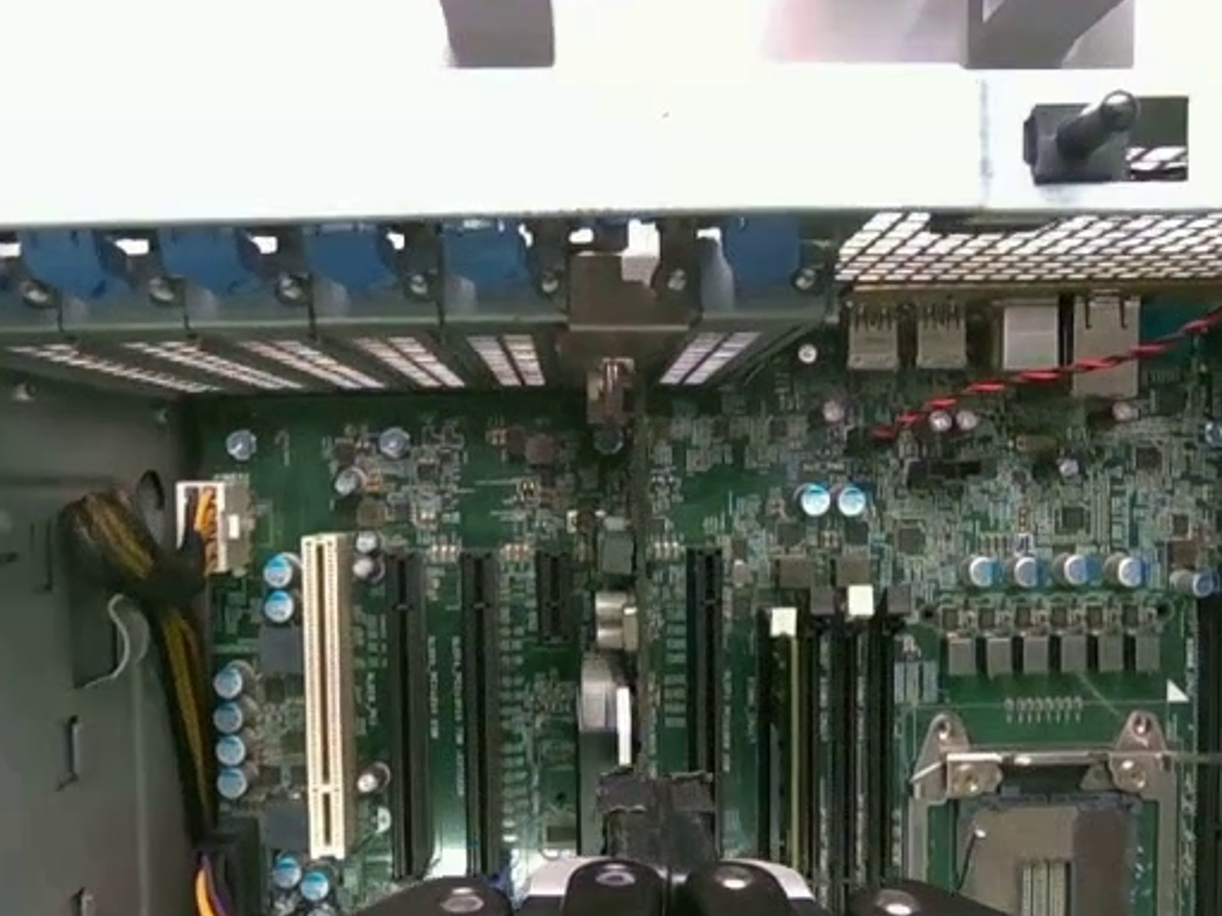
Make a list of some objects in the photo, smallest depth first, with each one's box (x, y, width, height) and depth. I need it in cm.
1. blue plastic clip: [19, 232, 113, 67]; 13.7 cm
2. blue plastic clip: [158, 227, 105, 67]; 13.8 cm
3. blue plastic clip: [301, 222, 96, 72]; 13.8 cm
4. blue plastic clip: [722, 215, 79, 79]; 14.1 cm
5. beige expansion slot: [301, 533, 55, 326]; 24.6 cm
6. blue capacitor: [263, 552, 38, 39]; 25.3 cm
7. blue capacitor: [263, 588, 34, 36]; 25.3 cm
8. blue capacitor: [213, 660, 43, 41]; 25.3 cm
9. blue capacitor: [215, 734, 34, 34]; 25.3 cm
10. blue capacitor: [218, 768, 31, 33]; 25.4 cm
11. blue capacitor: [835, 486, 33, 33]; 25.4 cm
12. black memory slot: [385, 552, 50, 326]; 25.4 cm
13. blue capacitor: [270, 854, 34, 38]; 25.5 cm
14. blue capacitor: [299, 868, 33, 36]; 25.6 cm
15. black memory slot: [827, 624, 34, 285]; 25.8 cm
16. black memory slot: [686, 550, 41, 266]; 25.9 cm
17. black memory slot: [459, 552, 46, 323]; 26.0 cm
18. black memory slot: [866, 615, 36, 270]; 26.1 cm

